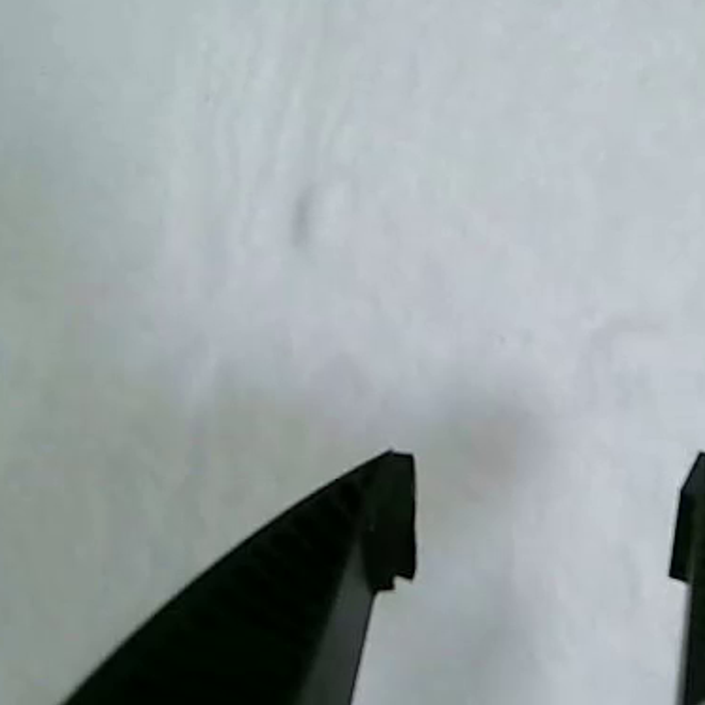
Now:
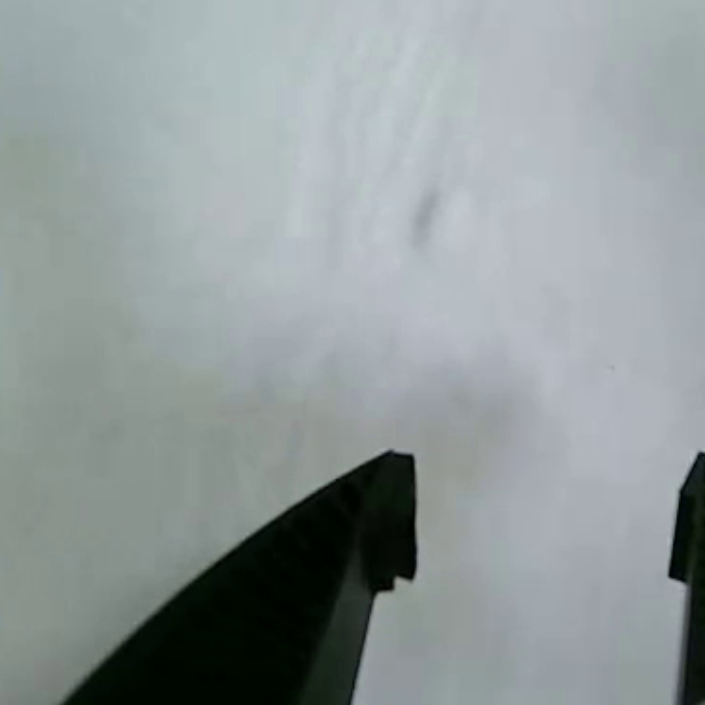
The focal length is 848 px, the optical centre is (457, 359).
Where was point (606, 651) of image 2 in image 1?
[528, 623]
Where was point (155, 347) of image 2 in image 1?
[51, 385]
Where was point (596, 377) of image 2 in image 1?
[490, 354]
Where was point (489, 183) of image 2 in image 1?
[363, 174]
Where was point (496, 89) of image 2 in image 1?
[360, 79]
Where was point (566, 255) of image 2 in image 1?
[447, 235]
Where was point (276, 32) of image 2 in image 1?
[135, 52]
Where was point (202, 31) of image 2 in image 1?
[62, 61]
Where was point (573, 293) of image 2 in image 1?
[459, 272]
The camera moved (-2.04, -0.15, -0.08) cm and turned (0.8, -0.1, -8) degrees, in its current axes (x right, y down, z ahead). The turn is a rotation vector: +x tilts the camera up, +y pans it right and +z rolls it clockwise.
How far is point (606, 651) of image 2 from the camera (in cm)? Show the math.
Match in image 1: (528, 623)
Lens distortion: small
Without the rotation = (528, 623) rotated by (-0.8, 0.1, 8) degrees = (491, 644)
Parallax in x = 491 - 606 = -115 px
Pixels from centre = 491 - 457 = 34 px
Depth = (focal length × move right - pixels from centre × move ahead) / parallax = (848 × (-2.04) - 34 × (-0.08)) / (-115) = (-1729.92 - (-2.72)) / (-115) = -1727.2 / (-115) = 15.0 cm
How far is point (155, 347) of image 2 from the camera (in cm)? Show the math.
Match in image 1: (51, 385)
Lens distortion: small
Without the rotation = (51, 385) rotated by (-0.8, 0.1, 8) degrees = (52, 340)
Parallax in x = 52 - 155 = -103 px
Pixels from centre = 52 - 457 = -405 px
Depth = (focal length × move right - pixels from centre × move ahead) / parallax = (848 × (-2.04) - (-405) × (-0.08)) / (-103) = (-1729.92 - 32.4) / (-103) = -1762.32 / (-103) = 17.1 cm
